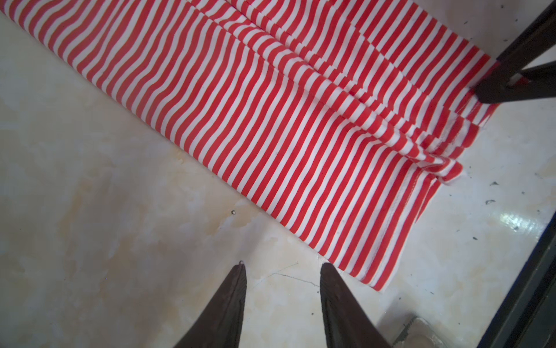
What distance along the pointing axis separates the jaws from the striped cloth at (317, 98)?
9.8cm

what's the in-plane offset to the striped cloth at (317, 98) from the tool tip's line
Right by 3.2cm, up by 6.5cm

